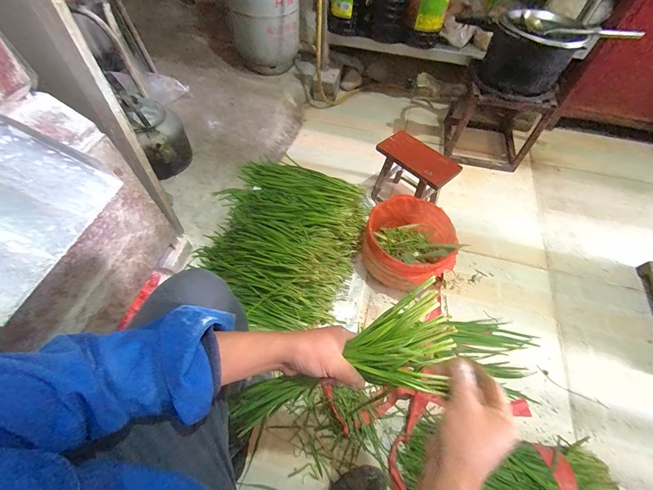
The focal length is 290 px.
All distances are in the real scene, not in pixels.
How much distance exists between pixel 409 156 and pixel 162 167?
0.878 m

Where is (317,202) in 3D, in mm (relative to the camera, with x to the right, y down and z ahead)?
(-35, -156, 1087)

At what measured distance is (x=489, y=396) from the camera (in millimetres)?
346

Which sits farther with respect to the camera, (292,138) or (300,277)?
(292,138)

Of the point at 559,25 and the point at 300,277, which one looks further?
the point at 559,25

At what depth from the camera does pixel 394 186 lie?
4.221ft

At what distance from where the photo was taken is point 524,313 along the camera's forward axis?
3.142ft

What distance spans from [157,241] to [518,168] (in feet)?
4.798

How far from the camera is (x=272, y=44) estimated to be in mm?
1370

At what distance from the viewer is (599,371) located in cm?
87.3

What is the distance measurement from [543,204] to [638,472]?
89.7cm

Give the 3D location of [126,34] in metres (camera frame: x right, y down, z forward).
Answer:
(-0.819, -0.863, 1.201)

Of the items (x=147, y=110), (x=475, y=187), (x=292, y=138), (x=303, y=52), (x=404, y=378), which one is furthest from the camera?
(x=303, y=52)

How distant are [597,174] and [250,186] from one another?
154.5 cm

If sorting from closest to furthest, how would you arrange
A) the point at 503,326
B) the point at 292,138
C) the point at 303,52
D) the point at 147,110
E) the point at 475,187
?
the point at 503,326 → the point at 147,110 → the point at 475,187 → the point at 292,138 → the point at 303,52

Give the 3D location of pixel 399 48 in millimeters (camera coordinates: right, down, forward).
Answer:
(332, -900, 1349)

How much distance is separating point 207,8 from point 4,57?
161.9 cm

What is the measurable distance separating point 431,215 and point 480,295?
1.035 feet

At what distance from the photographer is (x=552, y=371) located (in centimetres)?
84.1

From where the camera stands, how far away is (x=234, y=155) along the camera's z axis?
4.064ft

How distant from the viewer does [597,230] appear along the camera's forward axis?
1.136 meters

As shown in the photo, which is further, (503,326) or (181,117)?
(181,117)

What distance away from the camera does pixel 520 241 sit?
3.672 feet
